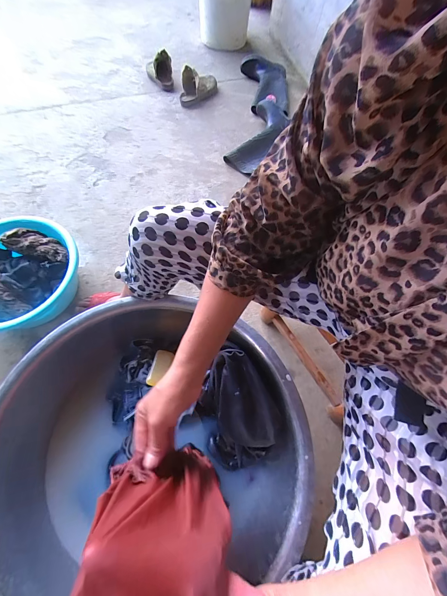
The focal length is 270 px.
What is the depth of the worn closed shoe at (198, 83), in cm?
132.2
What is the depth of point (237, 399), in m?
0.553
